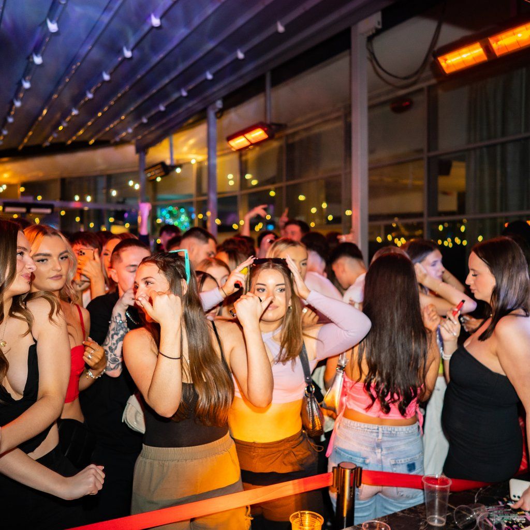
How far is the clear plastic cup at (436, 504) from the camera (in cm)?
152.1
